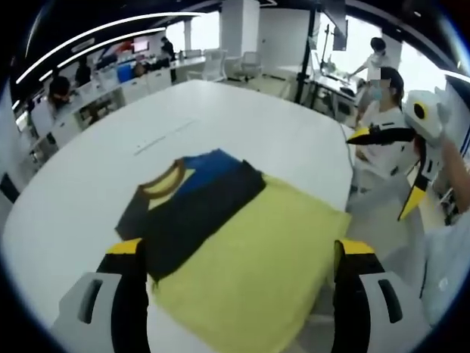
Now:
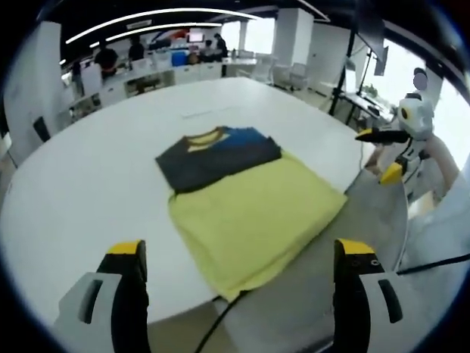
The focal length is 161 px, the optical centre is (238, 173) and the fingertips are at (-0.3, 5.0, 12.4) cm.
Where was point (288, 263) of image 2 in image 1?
[307, 317]
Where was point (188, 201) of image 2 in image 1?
[173, 288]
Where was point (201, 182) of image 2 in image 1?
[180, 255]
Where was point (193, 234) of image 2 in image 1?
[197, 324]
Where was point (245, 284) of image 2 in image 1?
[271, 351]
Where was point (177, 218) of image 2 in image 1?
[171, 310]
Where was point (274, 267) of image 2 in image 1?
[294, 325]
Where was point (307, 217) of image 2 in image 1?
[315, 257]
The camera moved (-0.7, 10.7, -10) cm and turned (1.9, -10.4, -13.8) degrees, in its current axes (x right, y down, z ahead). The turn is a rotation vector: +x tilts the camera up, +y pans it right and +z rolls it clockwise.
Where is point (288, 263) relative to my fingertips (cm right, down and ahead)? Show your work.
In image 1: (307, 317)
Lens distortion: too large to triangulate
Estimated depth ≈ 23.9 cm
Right of the camera ≈ 8.7 cm
Down from the camera ≈ 15.8 cm
Offset = (right, down, depth) - fingertips = (8.7, 15.8, 23.9) - (-0.3, 5.0, 12.4) = (9.0, 10.8, 11.5) cm
Between the fingers? no
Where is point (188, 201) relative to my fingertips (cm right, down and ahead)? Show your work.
In image 1: (173, 288)
Lens distortion: too large to triangulate
Estimated depth ≈ 30.7 cm
Right of the camera ≈ -10.2 cm
Down from the camera ≈ 5.7 cm
Offset = (right, down, depth) - fingertips = (-10.2, 5.7, 30.7) - (-0.3, 5.0, 12.4) = (-9.9, 0.7, 18.3) cm
Between the fingers? no
